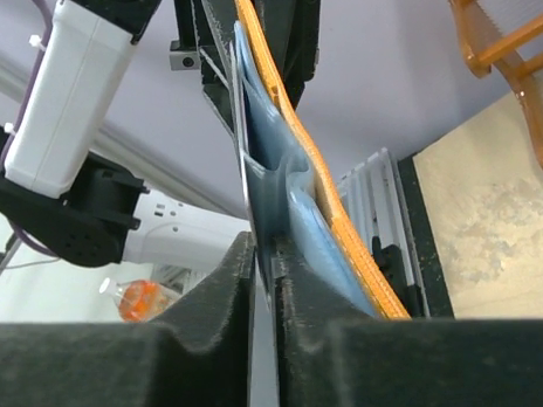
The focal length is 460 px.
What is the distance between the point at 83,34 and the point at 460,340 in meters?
0.322

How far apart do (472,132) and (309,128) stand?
0.805 feet

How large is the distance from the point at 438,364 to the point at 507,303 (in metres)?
0.505

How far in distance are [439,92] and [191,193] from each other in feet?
1.451

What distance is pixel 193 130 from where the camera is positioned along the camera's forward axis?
2.457 feet

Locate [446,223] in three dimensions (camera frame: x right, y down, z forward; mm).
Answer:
(223, 26, 590)

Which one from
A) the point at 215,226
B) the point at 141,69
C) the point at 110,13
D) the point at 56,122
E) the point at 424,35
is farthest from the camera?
the point at 141,69

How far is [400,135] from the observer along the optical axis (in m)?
0.738

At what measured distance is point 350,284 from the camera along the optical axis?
0.103m

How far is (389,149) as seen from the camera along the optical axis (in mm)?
762

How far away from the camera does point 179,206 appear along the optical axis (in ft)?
1.534

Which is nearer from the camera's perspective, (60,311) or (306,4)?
(306,4)

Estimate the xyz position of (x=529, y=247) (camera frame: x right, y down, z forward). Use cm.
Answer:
(27.2, 4.6, 48.5)

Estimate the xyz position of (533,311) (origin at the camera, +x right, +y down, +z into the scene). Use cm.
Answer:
(25.3, 10.5, 44.8)

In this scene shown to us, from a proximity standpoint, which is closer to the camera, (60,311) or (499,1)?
(499,1)

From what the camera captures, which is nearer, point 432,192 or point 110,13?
point 110,13

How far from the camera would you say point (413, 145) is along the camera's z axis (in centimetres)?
75.0

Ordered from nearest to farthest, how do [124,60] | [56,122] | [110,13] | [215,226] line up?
[110,13] < [124,60] < [56,122] < [215,226]

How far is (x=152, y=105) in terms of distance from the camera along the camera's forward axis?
2.372 ft

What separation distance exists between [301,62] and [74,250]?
0.983 ft

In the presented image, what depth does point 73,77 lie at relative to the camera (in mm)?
322

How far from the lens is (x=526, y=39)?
0.419 m

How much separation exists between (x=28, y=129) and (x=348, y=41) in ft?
1.433
